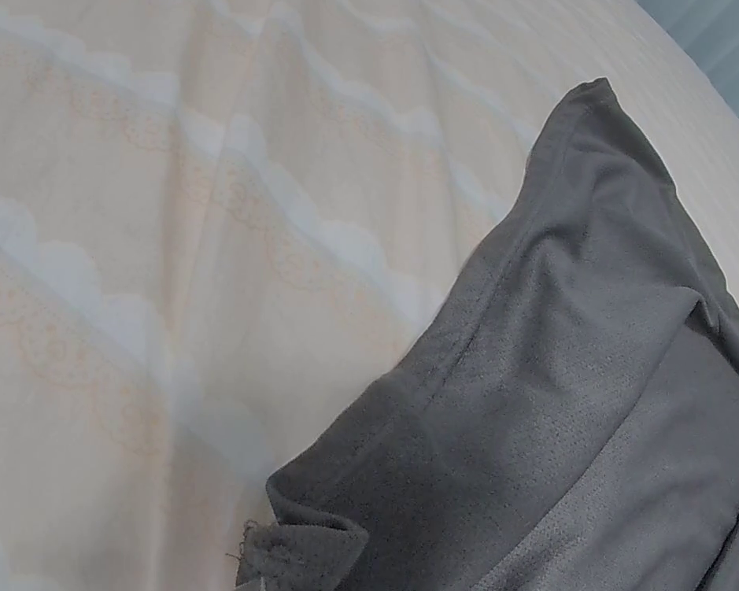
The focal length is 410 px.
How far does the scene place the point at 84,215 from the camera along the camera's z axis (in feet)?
0.352

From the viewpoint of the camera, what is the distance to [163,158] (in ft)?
0.414

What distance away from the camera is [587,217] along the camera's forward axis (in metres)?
0.206

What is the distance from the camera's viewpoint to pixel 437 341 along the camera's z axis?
136 mm

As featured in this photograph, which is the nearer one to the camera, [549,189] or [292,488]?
[292,488]

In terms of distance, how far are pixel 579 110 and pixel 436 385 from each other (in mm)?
234

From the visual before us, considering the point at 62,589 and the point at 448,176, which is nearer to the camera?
the point at 62,589

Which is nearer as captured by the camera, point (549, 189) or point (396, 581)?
point (396, 581)

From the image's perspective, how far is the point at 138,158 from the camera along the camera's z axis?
4.83 inches

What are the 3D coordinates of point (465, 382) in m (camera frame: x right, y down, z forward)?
(0.031, 0.027, 0.131)

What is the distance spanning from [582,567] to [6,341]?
0.202 m

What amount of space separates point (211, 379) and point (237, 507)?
35 millimetres

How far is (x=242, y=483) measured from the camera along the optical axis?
0.315 feet

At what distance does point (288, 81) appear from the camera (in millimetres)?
161

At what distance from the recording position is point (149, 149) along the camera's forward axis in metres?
0.125

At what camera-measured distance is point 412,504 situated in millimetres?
107

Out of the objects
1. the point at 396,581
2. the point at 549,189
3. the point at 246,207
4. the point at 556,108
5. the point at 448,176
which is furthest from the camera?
the point at 556,108

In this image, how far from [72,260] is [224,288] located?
4.7 centimetres

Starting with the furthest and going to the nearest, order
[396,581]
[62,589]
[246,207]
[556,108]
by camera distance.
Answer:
[556,108], [246,207], [396,581], [62,589]

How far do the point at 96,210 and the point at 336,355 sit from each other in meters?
0.088

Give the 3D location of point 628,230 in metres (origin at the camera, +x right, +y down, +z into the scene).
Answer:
(0.148, -0.041, 0.226)

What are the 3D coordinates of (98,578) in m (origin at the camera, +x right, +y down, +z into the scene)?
(-0.066, 0.070, 0.071)

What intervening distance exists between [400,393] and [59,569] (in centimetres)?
10.8
